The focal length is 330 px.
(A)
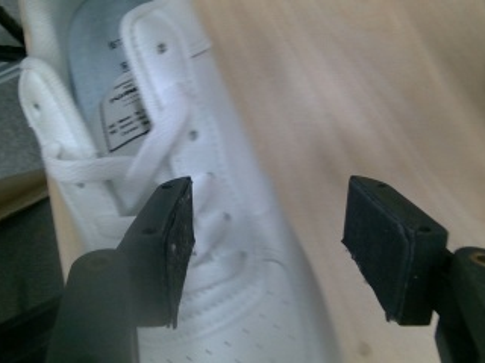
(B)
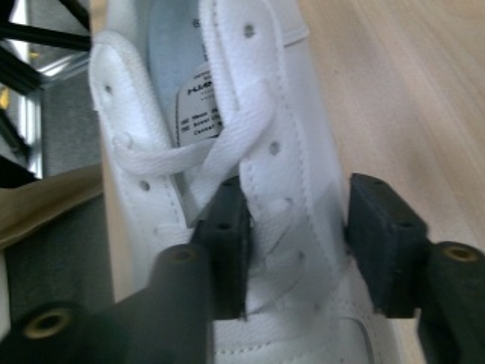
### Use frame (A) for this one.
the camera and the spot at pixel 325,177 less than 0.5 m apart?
Yep

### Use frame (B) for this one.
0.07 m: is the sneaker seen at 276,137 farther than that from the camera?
Yep

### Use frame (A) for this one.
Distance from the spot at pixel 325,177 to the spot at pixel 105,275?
0.153 m

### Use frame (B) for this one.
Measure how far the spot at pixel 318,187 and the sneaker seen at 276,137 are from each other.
0.022 m

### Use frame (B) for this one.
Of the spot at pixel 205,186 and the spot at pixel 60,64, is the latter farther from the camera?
Yep

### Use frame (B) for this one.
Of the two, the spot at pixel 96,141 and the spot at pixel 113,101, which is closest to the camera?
The spot at pixel 113,101

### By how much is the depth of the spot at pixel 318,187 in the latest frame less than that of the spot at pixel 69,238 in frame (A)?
0.101 m

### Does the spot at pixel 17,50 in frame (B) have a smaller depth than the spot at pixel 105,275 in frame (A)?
Nope

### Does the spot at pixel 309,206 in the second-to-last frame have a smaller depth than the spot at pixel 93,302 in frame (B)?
Yep

